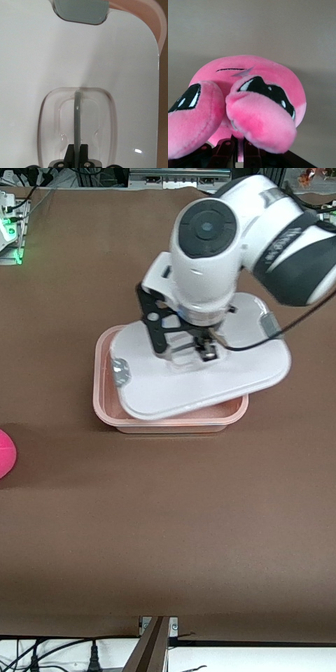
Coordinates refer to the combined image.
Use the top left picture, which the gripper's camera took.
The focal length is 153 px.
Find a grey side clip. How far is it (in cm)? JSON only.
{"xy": [80, 11], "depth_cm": 19.5}
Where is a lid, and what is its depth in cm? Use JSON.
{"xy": [19, 70], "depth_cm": 19.0}
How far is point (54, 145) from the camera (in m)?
0.208
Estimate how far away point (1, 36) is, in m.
0.176
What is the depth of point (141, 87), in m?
0.217
